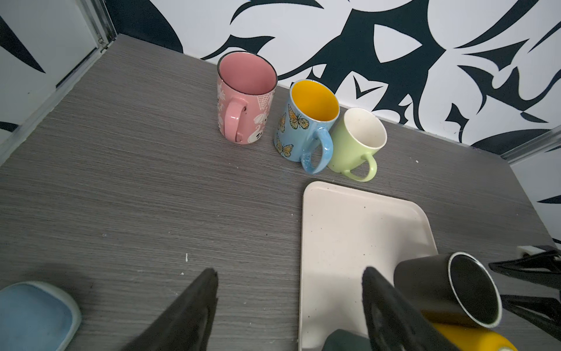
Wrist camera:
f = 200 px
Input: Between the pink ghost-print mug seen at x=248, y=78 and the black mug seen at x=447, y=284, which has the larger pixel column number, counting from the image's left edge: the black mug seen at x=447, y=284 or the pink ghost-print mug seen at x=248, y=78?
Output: The black mug
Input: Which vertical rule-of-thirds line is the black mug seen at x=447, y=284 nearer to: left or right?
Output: Right
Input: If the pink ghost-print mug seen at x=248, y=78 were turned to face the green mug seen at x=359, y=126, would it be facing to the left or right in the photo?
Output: Right
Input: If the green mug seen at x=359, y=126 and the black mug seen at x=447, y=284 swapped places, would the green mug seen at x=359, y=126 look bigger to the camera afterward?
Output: Yes
